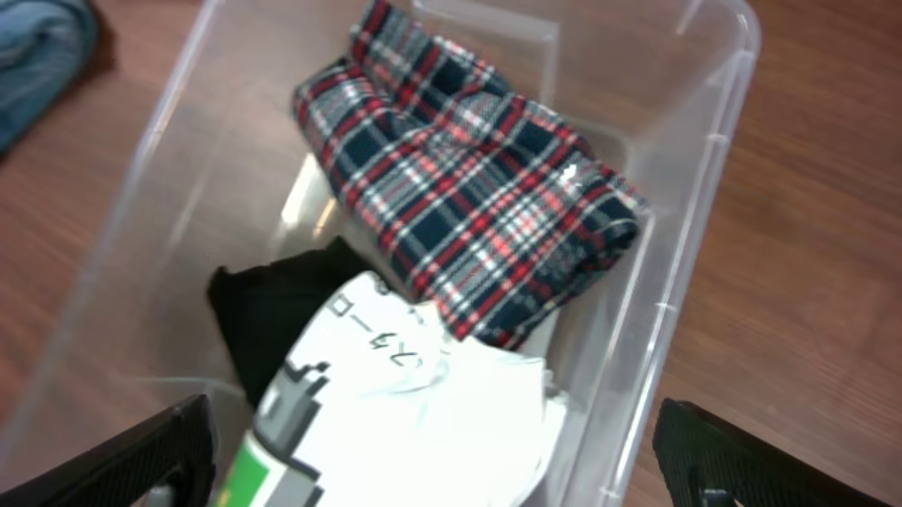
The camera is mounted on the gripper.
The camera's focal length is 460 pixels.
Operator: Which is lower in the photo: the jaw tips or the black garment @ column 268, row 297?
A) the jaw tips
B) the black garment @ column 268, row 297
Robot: A
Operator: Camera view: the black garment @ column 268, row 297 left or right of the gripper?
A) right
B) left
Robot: B
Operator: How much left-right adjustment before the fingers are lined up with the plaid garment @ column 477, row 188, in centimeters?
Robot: Right by 1.7 centimeters
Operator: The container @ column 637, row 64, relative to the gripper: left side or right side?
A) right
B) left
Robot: A
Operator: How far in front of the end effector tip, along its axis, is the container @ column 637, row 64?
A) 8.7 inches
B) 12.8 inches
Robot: A
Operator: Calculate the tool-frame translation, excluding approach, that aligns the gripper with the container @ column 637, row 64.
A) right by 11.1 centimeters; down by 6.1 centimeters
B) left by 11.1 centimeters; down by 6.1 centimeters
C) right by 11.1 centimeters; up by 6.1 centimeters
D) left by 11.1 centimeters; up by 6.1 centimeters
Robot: C
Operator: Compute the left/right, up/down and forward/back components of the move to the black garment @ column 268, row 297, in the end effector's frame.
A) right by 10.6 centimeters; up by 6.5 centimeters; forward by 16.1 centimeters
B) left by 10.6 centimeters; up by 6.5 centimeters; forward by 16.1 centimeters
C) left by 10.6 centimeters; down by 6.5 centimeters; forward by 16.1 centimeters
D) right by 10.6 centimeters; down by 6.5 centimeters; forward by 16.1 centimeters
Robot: C
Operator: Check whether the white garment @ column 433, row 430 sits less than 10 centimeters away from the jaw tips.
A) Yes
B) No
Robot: B
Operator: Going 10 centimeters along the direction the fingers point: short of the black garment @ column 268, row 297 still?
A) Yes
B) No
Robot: A
